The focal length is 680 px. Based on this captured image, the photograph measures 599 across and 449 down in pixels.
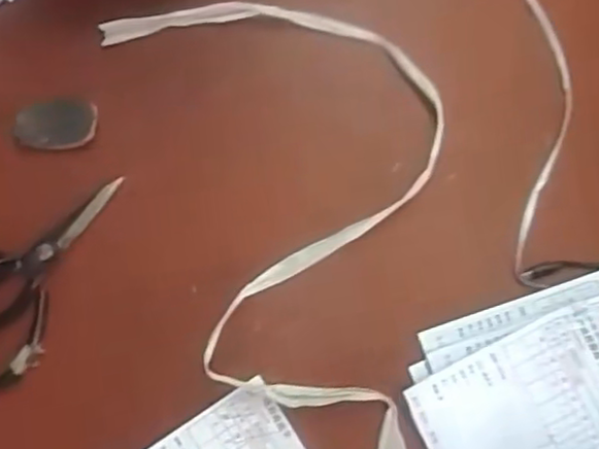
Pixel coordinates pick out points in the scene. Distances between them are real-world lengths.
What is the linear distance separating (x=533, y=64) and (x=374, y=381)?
29.4 cm

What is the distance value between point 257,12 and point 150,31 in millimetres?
88

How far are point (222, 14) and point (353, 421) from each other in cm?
33.2

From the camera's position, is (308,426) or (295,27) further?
(295,27)

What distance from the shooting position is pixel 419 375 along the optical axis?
485 millimetres

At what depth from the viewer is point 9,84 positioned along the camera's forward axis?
55.5cm

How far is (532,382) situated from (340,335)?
0.457 ft

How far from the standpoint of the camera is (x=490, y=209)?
51.0cm

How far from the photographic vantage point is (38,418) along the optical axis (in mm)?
522

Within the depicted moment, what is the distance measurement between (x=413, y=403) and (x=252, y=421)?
4.50 inches

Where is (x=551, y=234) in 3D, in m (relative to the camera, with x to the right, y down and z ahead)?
(0.189, 0.007, 0.507)

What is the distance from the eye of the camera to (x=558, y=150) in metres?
0.52

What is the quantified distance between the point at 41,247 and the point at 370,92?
0.28 m

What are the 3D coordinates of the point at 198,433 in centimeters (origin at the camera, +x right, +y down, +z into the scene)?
(-7.1, 14.7, 48.3)

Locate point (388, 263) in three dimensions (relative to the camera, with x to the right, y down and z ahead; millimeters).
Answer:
(67, 29, 514)

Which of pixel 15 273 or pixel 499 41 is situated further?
pixel 499 41

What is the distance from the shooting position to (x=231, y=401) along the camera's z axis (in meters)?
0.48

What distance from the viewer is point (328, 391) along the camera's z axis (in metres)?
0.49

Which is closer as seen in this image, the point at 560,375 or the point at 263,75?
the point at 560,375

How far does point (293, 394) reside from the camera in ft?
1.59

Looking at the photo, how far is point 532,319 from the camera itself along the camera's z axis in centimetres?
48.8
